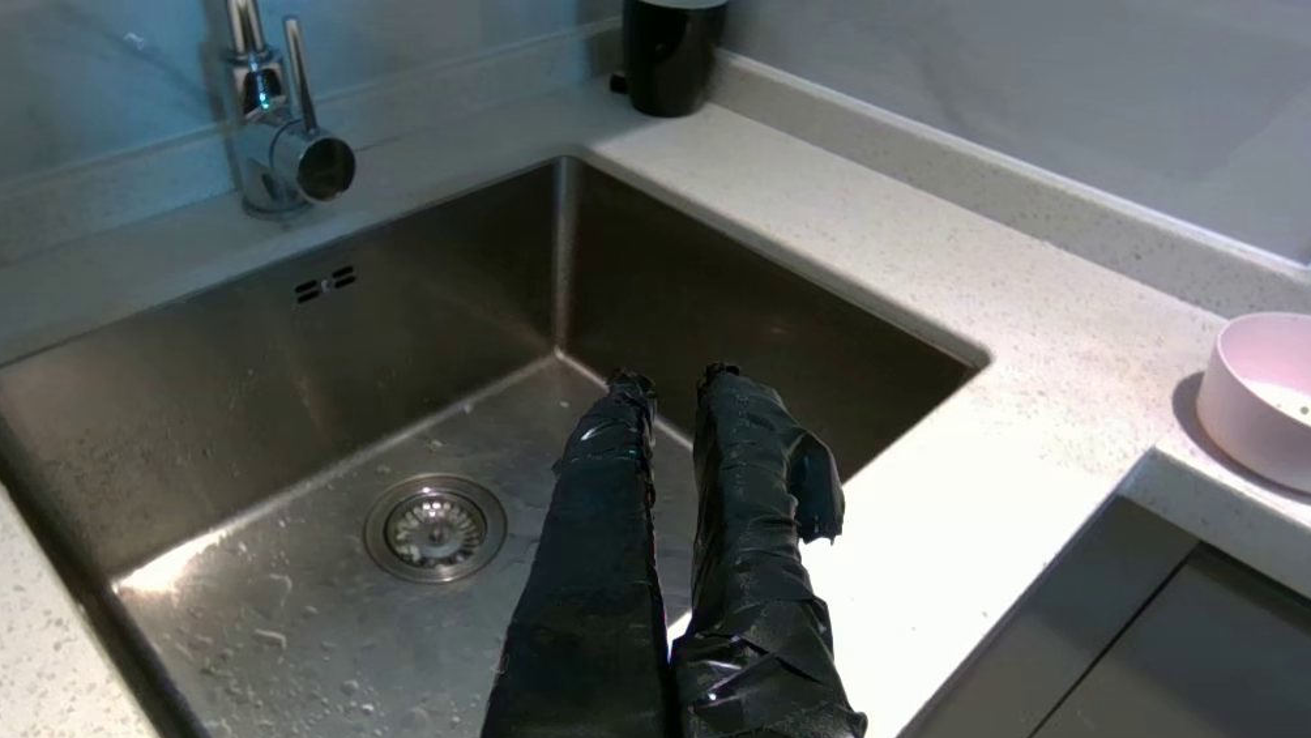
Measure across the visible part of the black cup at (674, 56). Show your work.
Actual span ~ 8.1 cm
Edges: (622, 48), (715, 63)
Apparent span = sqrt((715 - 622)**2 + (63 - 48)**2) = 94 px
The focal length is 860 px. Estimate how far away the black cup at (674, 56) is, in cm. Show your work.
Depth = focal length * actual span / apparent span = 860 * 8.1 / 94 = 74.1 cm
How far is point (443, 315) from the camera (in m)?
0.73
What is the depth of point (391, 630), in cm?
61.5
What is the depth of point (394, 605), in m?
0.63
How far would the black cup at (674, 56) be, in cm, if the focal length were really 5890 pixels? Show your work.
Depth = focal length * actual span / apparent span = 5890 * 8.1 / 94 = 507.5 cm
